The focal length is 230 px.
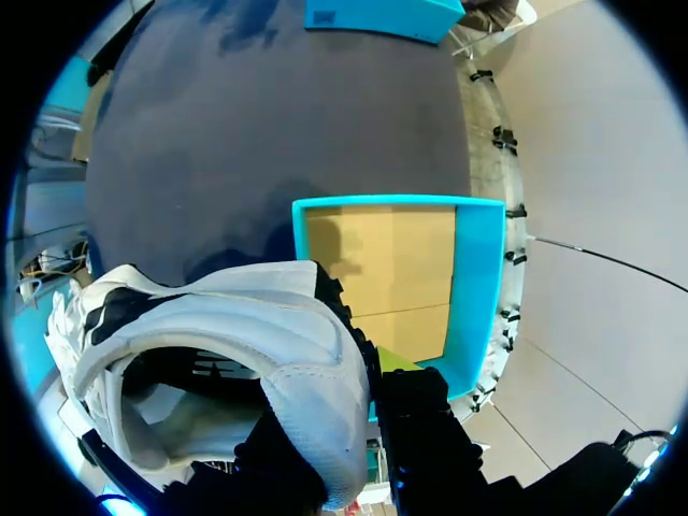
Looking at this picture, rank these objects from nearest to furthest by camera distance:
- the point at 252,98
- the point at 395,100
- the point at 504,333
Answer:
1. the point at 252,98
2. the point at 395,100
3. the point at 504,333

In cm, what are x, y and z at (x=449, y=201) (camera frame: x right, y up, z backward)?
(11.6, 8.1, -26.7)

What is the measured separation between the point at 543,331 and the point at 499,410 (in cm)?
101.9

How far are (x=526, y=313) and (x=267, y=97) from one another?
6.478 ft

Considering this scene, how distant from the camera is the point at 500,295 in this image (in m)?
1.50

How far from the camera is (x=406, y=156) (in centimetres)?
37.9

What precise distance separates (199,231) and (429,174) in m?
0.45

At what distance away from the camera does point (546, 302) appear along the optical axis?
1169mm

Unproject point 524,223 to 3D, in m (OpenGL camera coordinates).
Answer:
(1.197, 0.299, -1.308)

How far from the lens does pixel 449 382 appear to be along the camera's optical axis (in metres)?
0.41

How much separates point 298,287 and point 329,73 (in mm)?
420

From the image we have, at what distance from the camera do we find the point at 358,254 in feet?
1.32

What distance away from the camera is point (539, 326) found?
4.106 feet

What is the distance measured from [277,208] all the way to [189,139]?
0.792ft

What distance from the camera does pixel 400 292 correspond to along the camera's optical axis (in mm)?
436

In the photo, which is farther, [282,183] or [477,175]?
[477,175]

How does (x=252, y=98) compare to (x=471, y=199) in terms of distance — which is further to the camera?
(x=252, y=98)

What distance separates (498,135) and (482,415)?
2.54 meters

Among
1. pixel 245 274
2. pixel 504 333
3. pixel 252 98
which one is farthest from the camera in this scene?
pixel 504 333

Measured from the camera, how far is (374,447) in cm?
116.9

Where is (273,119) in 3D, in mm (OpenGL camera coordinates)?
(-150, 254, -318)

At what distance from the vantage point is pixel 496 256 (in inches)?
12.37

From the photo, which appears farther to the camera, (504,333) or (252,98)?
(504,333)
